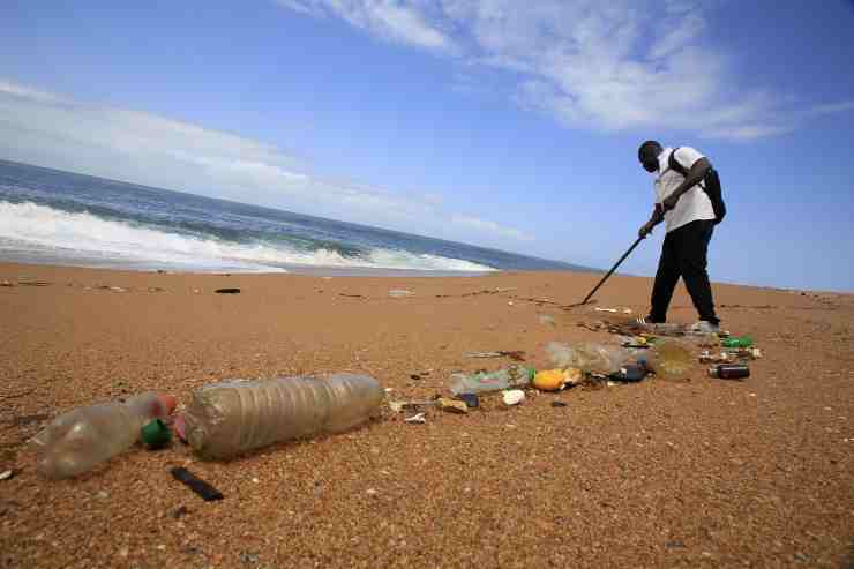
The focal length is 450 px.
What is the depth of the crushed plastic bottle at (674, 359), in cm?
283.4
